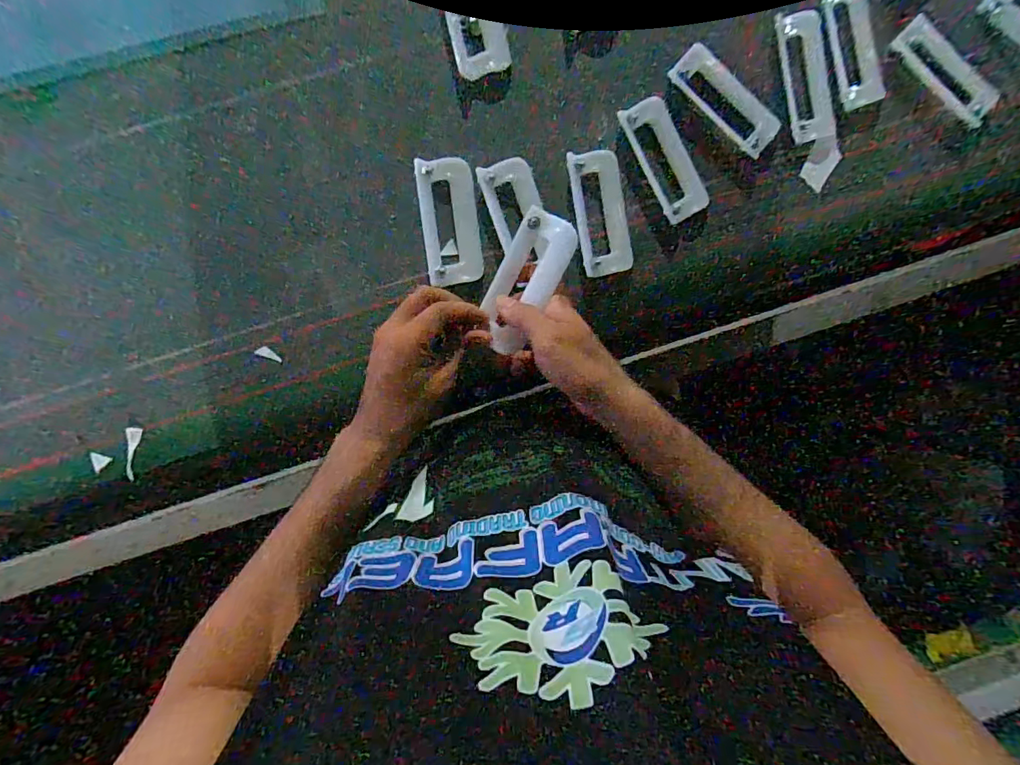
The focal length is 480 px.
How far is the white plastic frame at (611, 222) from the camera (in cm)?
49.1
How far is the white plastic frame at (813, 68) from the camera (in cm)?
48.2
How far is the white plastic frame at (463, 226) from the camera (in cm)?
48.9
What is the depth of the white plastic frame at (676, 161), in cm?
48.9
